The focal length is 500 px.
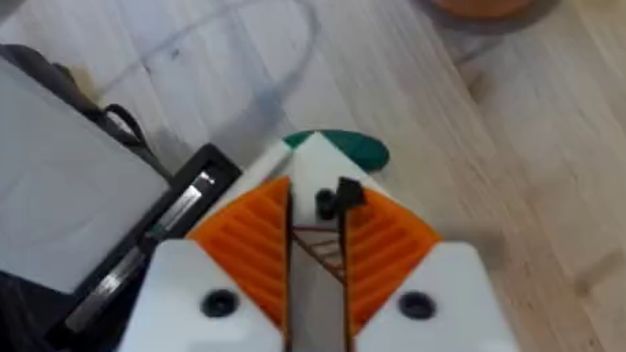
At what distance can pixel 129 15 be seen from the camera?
0.422 m

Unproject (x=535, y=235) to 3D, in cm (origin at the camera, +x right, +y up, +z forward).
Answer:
(16.9, -4.5, 38.3)

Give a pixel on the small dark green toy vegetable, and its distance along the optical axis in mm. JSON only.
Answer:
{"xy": [366, 152], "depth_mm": 370}

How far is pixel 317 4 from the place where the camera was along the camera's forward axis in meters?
0.412

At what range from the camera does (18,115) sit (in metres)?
0.140

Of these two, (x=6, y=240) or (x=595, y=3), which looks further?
(x=595, y=3)

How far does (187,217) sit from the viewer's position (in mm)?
194

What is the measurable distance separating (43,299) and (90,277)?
2.7cm

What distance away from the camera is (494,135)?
39.3 centimetres

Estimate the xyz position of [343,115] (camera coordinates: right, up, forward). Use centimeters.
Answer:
(2.5, 4.9, 40.2)

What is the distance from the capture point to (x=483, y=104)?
15.57 inches

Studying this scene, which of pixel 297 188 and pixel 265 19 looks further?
pixel 265 19

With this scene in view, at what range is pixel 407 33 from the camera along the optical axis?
0.405 meters

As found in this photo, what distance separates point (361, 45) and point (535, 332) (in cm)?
25.9

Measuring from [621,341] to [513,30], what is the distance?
0.251m

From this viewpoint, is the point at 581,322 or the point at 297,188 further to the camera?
the point at 581,322

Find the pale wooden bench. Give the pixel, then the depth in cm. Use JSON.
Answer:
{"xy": [577, 152], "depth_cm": 38.7}

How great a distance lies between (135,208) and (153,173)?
0.047 feet

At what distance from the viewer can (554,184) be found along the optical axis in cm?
38.6
